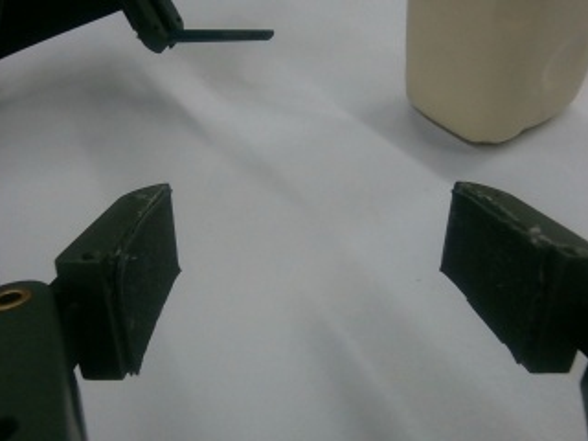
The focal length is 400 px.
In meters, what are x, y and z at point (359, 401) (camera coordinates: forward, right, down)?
(0.157, 0.026, 0.071)

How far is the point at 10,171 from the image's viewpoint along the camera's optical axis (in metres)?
0.31

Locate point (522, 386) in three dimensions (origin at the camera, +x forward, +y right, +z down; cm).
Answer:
(15.1, 8.5, 6.2)

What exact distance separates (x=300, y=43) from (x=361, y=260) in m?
0.25

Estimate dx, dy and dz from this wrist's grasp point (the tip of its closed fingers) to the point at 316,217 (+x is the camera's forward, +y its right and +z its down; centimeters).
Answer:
(11.3, 0.7, -0.8)

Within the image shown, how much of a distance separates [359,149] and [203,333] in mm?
148

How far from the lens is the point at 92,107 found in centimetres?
35.8

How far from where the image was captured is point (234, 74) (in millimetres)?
352

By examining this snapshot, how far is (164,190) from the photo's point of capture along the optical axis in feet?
0.32

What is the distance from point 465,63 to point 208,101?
0.20 m

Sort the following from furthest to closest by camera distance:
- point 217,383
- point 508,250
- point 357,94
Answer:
point 357,94 > point 217,383 > point 508,250

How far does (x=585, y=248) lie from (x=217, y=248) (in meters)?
0.18

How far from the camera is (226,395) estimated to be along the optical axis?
0.17 metres

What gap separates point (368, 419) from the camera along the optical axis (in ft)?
0.50

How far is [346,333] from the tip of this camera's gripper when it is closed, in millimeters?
80

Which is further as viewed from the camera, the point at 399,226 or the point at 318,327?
the point at 399,226

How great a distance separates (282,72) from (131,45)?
202 millimetres

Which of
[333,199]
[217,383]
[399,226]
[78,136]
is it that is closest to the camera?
[217,383]

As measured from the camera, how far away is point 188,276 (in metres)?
0.21

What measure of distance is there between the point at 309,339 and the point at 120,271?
0.12m

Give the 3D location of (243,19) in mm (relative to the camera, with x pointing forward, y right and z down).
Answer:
(427, -54, -217)

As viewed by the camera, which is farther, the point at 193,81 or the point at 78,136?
the point at 193,81

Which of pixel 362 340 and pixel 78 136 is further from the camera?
pixel 78 136

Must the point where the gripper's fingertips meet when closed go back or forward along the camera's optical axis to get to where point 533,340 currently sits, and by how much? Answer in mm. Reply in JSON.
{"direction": "back", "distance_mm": 35}

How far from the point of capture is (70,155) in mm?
312

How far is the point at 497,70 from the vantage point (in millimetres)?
201

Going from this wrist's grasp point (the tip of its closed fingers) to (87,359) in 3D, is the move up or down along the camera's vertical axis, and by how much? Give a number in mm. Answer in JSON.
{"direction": "down", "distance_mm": 19}
